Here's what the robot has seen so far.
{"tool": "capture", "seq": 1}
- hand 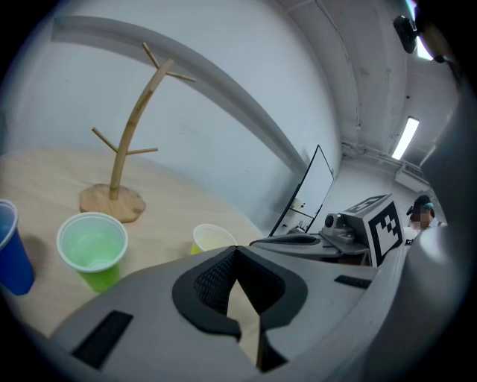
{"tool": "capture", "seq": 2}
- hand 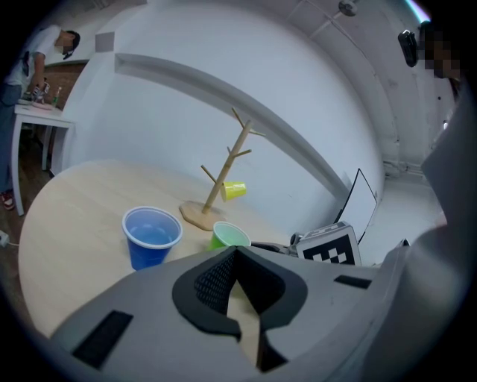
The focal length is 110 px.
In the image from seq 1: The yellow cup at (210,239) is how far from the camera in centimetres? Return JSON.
{"result_cm": 19.4}
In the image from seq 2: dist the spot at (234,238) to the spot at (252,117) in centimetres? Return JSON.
{"result_cm": 97.9}
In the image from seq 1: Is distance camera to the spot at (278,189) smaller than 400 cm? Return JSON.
{"result": true}
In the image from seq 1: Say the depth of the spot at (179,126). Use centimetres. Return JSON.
{"result_cm": 67.1}
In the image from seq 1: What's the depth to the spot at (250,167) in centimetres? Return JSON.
{"result_cm": 113.5}
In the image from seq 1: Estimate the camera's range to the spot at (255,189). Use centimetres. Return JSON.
{"result_cm": 129.8}
